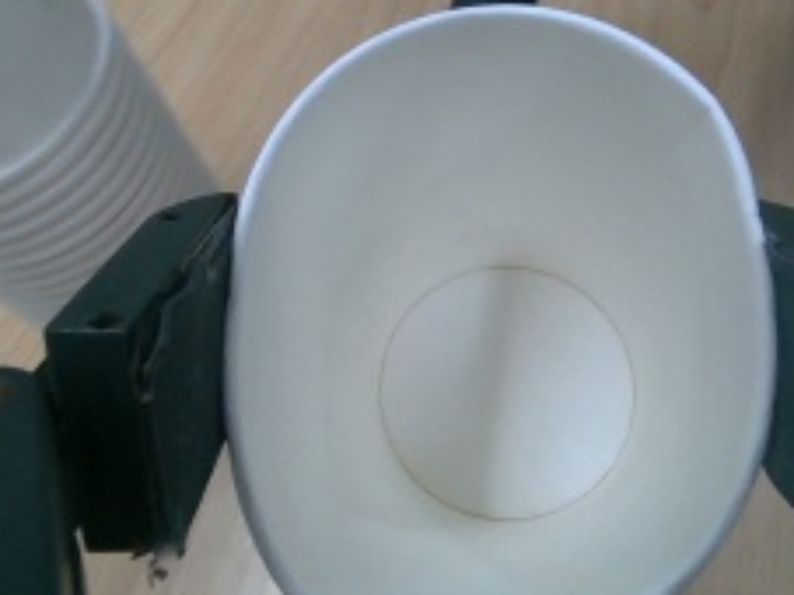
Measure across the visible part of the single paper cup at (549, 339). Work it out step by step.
Physical size ≈ 6.4 cm
Edge pixels: (229, 339), (771, 339)
Apparent size = 771 − 229 = 542 px
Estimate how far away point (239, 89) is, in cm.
29.8
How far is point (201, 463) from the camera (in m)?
0.085
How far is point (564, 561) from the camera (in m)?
0.096
